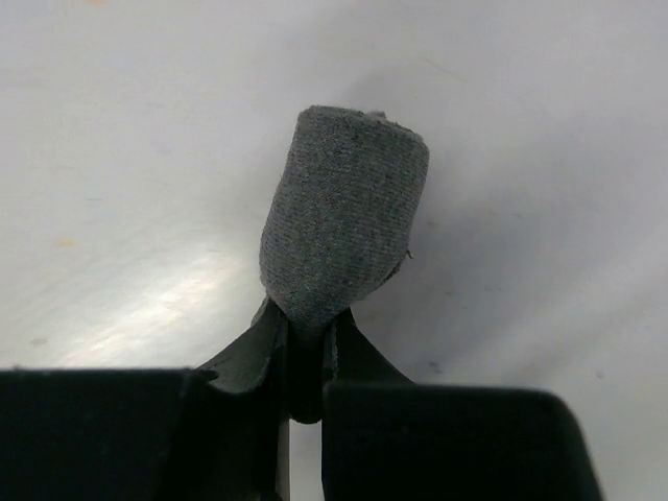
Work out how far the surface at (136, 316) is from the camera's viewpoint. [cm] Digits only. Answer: 17.7
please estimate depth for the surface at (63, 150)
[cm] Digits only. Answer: 17.9
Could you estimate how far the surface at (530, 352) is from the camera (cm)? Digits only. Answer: 18.3
